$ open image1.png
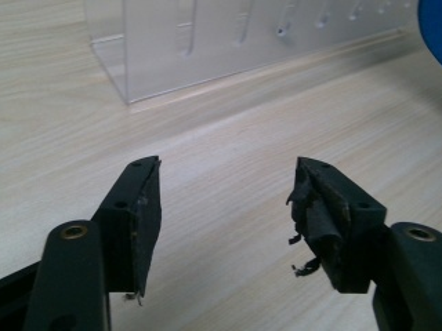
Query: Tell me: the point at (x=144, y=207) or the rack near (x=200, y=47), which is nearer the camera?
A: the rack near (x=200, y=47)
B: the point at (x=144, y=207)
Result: B: the point at (x=144, y=207)
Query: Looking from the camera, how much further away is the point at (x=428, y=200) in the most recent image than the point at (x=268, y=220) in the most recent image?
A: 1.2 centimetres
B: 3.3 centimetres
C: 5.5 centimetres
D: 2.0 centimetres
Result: B: 3.3 centimetres
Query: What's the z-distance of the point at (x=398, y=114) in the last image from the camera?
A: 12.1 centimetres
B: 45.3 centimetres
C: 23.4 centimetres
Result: C: 23.4 centimetres
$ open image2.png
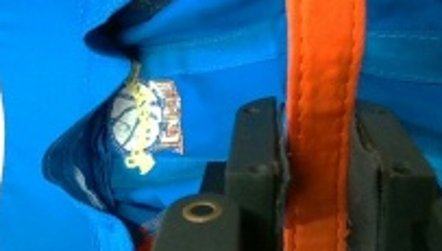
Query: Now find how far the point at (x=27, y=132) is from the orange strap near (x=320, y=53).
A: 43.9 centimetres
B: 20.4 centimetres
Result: B: 20.4 centimetres
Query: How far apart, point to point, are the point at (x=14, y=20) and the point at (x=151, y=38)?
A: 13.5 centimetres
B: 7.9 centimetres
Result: B: 7.9 centimetres
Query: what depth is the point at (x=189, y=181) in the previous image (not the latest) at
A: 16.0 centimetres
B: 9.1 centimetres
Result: A: 16.0 centimetres
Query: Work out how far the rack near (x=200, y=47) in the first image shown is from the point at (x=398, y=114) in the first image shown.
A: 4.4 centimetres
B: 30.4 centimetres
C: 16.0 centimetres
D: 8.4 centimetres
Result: C: 16.0 centimetres
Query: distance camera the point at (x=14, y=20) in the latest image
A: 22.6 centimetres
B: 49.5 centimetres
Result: A: 22.6 centimetres
